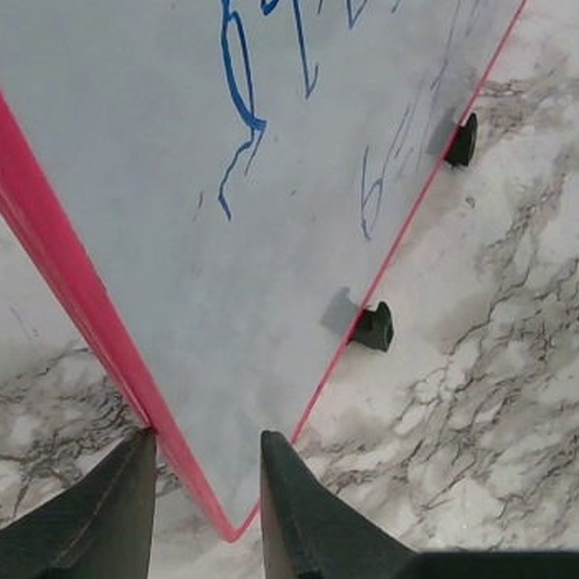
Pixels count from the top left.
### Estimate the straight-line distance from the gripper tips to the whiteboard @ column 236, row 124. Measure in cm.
7.0 cm

